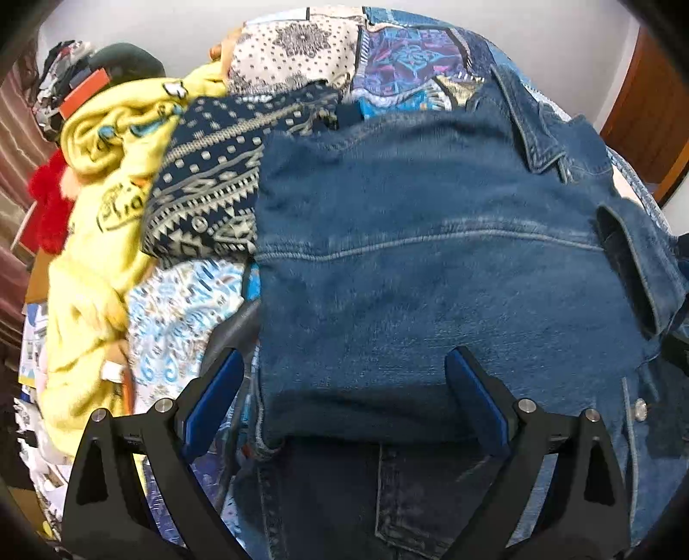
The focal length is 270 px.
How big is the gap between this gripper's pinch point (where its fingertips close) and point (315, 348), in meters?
0.015

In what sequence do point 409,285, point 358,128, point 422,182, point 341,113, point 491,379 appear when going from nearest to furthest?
1. point 491,379
2. point 409,285
3. point 422,182
4. point 358,128
5. point 341,113

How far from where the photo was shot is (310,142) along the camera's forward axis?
181mm

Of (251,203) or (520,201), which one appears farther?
(251,203)

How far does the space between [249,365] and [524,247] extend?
187mm

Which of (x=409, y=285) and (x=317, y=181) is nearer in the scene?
(x=409, y=285)

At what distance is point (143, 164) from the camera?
0.695 ft

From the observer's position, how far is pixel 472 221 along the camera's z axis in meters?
0.143

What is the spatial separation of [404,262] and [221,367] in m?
0.103

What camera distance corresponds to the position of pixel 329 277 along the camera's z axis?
0.147m

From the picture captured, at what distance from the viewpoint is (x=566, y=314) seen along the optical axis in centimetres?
10.4

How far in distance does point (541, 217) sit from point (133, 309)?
32.9 centimetres

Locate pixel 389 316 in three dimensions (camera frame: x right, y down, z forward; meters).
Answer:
(0.022, 0.019, 0.128)

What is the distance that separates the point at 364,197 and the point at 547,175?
165 millimetres

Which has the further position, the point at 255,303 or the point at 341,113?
the point at 341,113

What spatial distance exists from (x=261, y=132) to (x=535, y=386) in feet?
0.981

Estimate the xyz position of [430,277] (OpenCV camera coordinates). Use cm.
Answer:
(4.4, 0.0, 13.1)

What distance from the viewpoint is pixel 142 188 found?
20.6 centimetres

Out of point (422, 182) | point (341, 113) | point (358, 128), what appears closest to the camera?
point (422, 182)

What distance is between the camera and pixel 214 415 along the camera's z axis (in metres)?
0.076

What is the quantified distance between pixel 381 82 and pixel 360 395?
39.6 centimetres

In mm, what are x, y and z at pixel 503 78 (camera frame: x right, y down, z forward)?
(145, -184, 157)

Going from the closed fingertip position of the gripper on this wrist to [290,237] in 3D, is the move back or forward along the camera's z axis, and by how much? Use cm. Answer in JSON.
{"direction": "forward", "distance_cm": 2.9}

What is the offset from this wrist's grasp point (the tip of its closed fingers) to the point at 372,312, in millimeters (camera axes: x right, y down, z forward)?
(14, -17, 1)

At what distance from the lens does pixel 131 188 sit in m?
0.205

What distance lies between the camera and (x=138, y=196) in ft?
0.657

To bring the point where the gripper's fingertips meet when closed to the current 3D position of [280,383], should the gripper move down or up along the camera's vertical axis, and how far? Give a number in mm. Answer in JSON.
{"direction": "down", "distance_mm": 20}
